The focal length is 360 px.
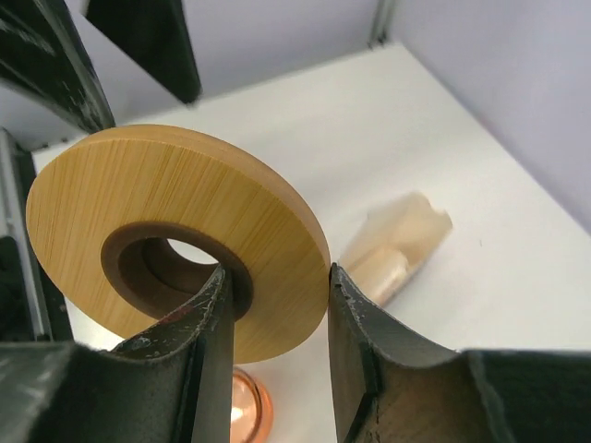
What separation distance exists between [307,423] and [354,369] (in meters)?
0.369

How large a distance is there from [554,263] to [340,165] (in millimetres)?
340

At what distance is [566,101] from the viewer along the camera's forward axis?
19.80 inches

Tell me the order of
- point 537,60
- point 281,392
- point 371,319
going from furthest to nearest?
point 537,60 → point 281,392 → point 371,319

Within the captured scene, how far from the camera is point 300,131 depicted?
0.605m

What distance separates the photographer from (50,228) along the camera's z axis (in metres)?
0.127

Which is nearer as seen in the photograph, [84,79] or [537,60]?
[84,79]

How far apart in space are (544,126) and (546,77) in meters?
0.071

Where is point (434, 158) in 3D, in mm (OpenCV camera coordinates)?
(229, -109, 592)

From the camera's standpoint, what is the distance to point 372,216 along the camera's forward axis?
387 mm

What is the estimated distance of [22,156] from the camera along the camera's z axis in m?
0.561

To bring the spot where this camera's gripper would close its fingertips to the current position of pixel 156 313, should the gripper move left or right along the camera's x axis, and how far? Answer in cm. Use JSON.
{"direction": "left", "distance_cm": 5.5}

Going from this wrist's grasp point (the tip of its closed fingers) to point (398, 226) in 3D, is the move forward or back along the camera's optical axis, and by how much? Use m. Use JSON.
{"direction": "forward", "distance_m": 0.256}

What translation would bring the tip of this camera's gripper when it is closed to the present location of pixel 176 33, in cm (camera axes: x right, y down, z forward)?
(-5.7, -11.8, 3.5)

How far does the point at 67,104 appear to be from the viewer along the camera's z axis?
0.141 metres

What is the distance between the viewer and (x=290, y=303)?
13.7 cm

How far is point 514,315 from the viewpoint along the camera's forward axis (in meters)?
0.470

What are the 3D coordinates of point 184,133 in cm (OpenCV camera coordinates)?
(-3.3, -2.7, 10.8)

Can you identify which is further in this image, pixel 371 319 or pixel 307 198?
pixel 307 198

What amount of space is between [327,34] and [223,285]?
0.746 m

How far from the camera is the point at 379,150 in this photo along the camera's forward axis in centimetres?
59.4

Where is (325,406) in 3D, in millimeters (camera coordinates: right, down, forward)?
(34, 205, 406)

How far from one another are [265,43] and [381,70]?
0.228m

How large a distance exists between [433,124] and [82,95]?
1.979ft

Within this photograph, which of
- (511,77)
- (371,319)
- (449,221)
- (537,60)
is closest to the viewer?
(371,319)

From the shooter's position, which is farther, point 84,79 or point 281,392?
point 281,392

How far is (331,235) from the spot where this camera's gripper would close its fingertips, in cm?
36.7
